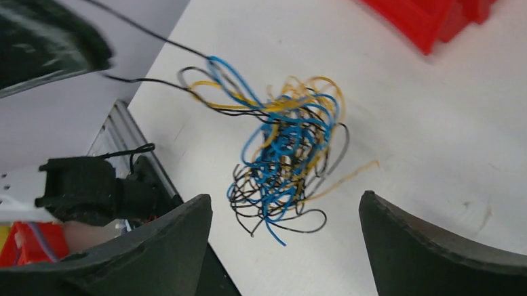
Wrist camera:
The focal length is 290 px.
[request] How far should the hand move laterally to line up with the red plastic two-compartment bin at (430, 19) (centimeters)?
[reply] From here, 11.9cm right.
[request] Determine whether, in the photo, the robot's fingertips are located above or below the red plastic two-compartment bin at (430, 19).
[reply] The robot's fingertips appear below the red plastic two-compartment bin at (430, 19) in the photo.
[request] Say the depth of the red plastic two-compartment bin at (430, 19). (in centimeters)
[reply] Roughly 24.0cm.
